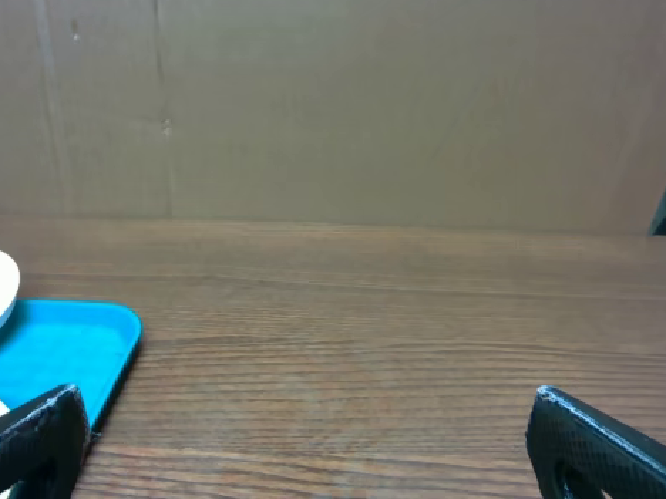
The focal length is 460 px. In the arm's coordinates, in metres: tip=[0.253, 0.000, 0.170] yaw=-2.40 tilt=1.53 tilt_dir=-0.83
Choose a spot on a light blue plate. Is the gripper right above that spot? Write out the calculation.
Light blue plate: at (67, 340)
Where the gripper would land: below the picture
Error right in the picture ≈ -0.197 m
Error up in the picture ≈ 0.240 m
Picture right, in the arm's axes = (cos(yaw), sin(yaw)) = (cos(-2.40), sin(-2.40)) = (-0.737, -0.675)
Picture up, in the arm's axes = (-sin(yaw), cos(yaw)) = (0.675, -0.737)
Move = error right × picture right + error up × picture up = -0.197 × (-0.737, -0.675) + 0.240 × (0.675, -0.737) = (0.307, -0.044) m
Target = tip + move = (0.253, 0.000) + (0.307, -0.044) = (0.560, -0.044) m
Distance to move = √(0.307² + (-0.044)²) = 0.310 m
Lined up (within 0.02 m)? 0.310 ≥ 0.02, so no
